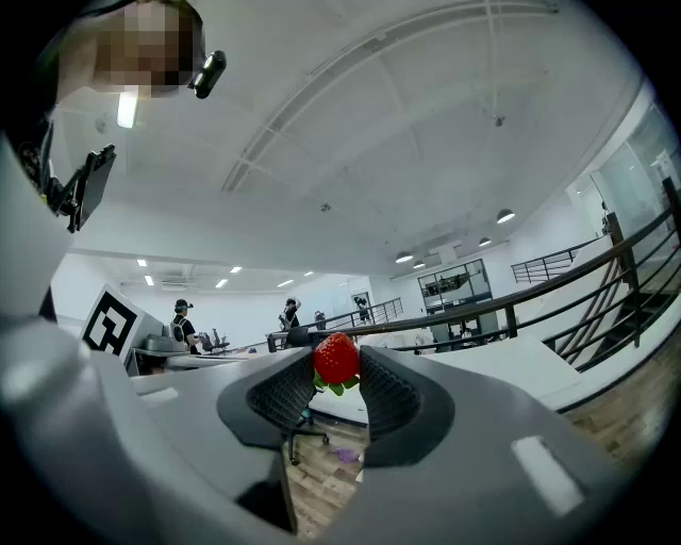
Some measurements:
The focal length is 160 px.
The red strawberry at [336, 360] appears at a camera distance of 0.10 meters.
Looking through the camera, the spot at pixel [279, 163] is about 2.24 meters away.
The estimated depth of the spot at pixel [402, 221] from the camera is 4.79 meters.
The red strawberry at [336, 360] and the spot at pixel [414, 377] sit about 0.05 meters from each other.
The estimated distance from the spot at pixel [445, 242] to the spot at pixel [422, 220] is 2.20 meters.
